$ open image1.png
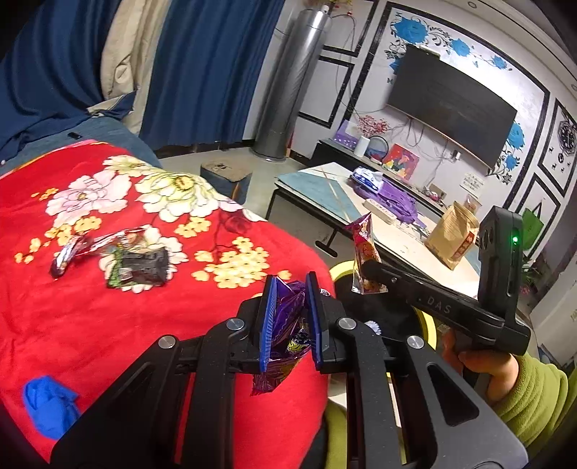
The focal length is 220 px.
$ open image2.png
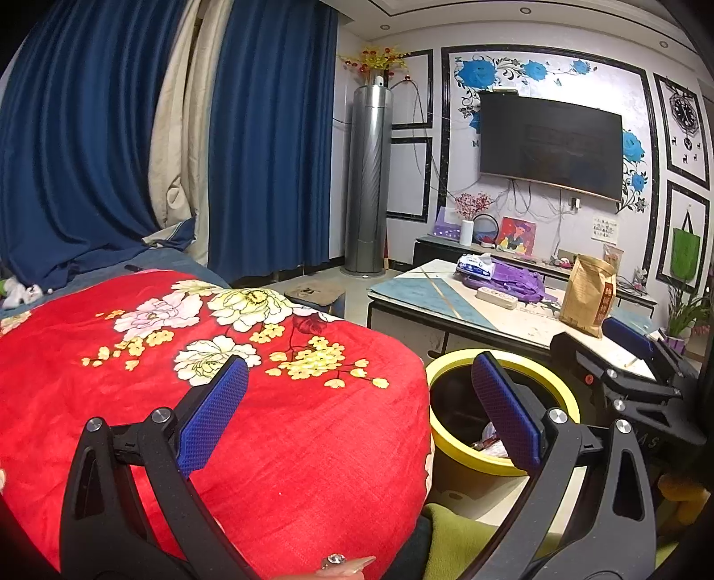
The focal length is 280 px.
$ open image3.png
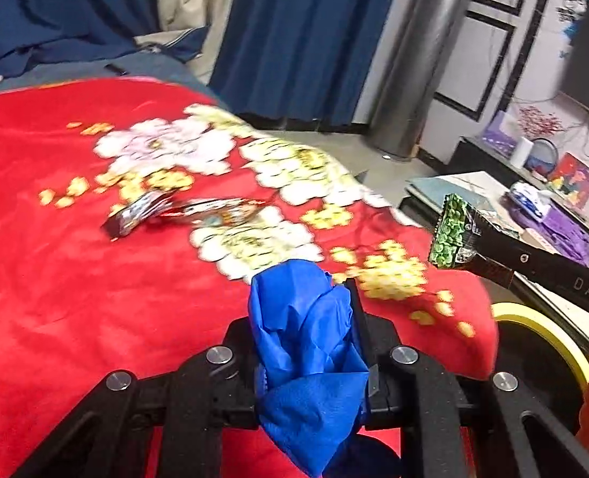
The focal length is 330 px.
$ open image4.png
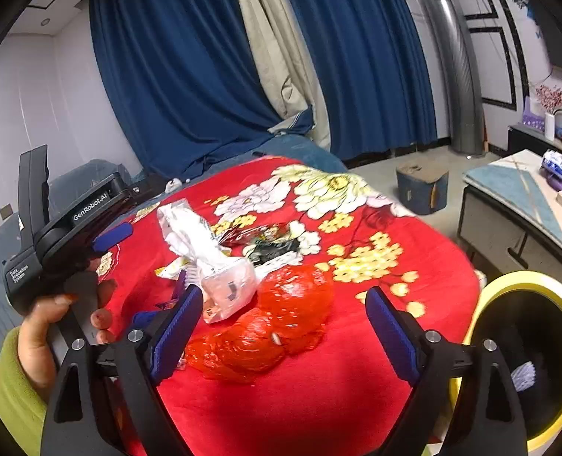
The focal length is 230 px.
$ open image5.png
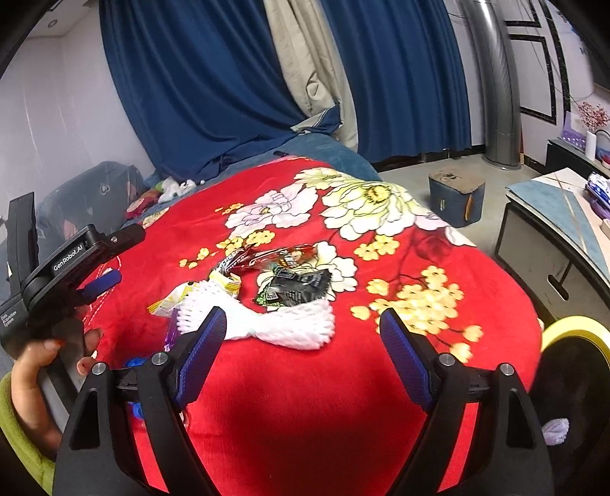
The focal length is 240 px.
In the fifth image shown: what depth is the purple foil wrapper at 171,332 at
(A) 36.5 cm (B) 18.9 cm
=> B
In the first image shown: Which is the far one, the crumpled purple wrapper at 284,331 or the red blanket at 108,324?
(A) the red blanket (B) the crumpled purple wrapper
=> A
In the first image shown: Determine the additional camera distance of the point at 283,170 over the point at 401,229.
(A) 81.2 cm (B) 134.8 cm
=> B
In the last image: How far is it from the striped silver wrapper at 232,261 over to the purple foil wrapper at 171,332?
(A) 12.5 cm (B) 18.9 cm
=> A
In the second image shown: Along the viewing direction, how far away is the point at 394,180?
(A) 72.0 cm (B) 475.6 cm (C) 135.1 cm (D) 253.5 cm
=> D
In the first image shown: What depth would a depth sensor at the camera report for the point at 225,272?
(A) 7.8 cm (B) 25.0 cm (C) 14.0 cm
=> B
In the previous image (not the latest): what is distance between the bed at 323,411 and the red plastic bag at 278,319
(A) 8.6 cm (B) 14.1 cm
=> A
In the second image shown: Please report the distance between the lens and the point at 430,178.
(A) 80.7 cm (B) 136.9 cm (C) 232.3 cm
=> C
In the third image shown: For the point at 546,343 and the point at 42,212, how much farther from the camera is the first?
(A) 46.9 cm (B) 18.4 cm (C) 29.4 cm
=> B
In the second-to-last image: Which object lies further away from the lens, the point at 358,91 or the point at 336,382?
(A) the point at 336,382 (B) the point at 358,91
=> B
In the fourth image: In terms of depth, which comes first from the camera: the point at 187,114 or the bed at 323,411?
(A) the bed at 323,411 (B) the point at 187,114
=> A
